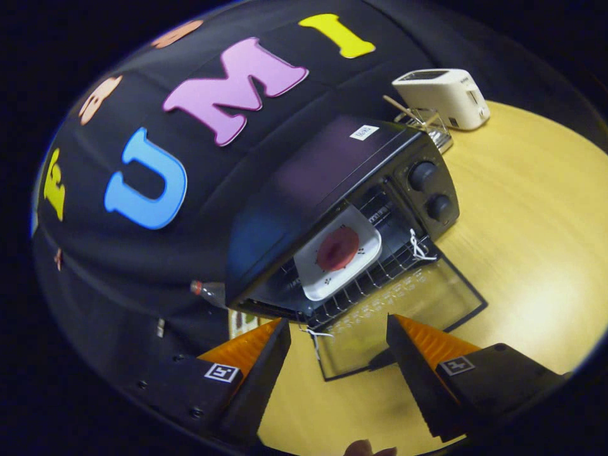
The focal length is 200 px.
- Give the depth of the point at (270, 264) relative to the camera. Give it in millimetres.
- 224mm
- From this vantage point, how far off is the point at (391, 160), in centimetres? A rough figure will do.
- 17cm
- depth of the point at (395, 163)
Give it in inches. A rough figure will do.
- 7in
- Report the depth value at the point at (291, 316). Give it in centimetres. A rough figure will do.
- 34cm
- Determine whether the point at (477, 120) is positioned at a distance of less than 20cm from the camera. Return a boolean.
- false
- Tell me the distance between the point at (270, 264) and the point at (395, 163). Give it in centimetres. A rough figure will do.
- 18cm
